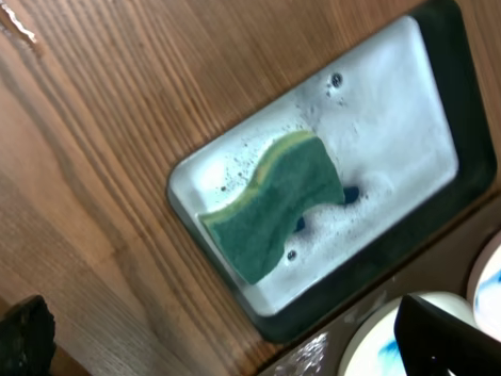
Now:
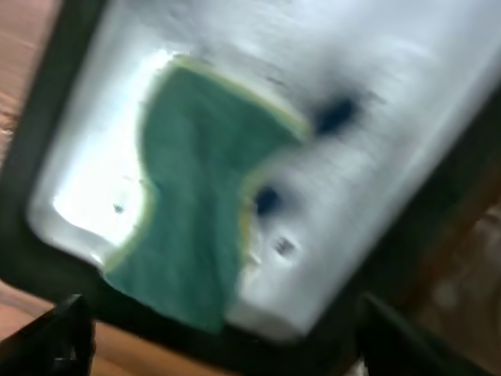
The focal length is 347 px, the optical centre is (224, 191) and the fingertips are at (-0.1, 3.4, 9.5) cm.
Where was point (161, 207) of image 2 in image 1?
[262, 200]
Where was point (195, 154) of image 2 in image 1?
[302, 182]
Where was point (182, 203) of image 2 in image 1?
[282, 204]
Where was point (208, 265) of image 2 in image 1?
[271, 245]
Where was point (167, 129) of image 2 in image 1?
[297, 163]
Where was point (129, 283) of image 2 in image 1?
[223, 236]
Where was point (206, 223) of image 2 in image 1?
[282, 222]
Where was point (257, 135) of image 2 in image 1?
[330, 189]
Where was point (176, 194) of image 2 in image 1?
[282, 197]
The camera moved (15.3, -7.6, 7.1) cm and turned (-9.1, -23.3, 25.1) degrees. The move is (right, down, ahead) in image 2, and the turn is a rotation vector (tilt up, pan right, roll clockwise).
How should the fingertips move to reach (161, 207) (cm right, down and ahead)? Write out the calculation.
Same point in image 1: (262, 200)
Lens distortion: small
Without the rotation = (262, 200) rotated by (9.1, 23.3, -25.1) degrees = (405, 89)
Disparity in x = 405 - 161 = 244 px
Pixels from centre = 405 - 224 = 181 px
Depth = (focal length * move right - pixels from centre * move ahead) / disparity = (347 * 15.3 - 181 * 7.1) / 244 = (5309.1 - 1285.1) / 244 = 4024 / 244 = 16.5 cm
Right of the camera = (x - centre x) * depth / focal length = (161 - 224) * 16.5 / 347 = -3.0 cm
Down from the camera = (y - centre y) * depth / focal length = (207 - 191) * 16.5 / 347 = 0.8 cm
From the fingertips = (right, down, depth) - fingertips = (-3.0, 0.8, 16.5) - (-0.1, 3.4, 9.5) = (-2.9, -2.6, 7.0) cm
Between the fingers? no
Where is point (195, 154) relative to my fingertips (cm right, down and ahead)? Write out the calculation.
Same point in image 1: (302, 182)
Lens distortion: small
Without the rotation = (302, 182) rotated by (9.1, 23.3, -25.1) degrees = (447, 44)
Disparity in x = 447 - 195 = 252 px
Pixels from centre = 447 - 224 = 223 px
Depth = (focal length * move right - pixels from centre * move ahead) / disparity = (347 * 15.3 - 223 * 7.1) / 252 = (5309.1 - 1583.3) / 252 = 3725.8 / 252 = 14.8 cm
Right of the camera = (x - centre x) * depth / focal length = (195 - 224) * 14.8 / 347 = -1.2 cm
Down from the camera = (y - centre y) * depth / focal length = (154 - 191) * 14.8 / 347 = -1.6 cm
From the fingertips = (right, down, depth) - fingertips = (-1.2, -1.6, 14.8) - (-0.1, 3.4, 9.5) = (-1.1, -5.0, 5.3) cm
Between the fingers? no
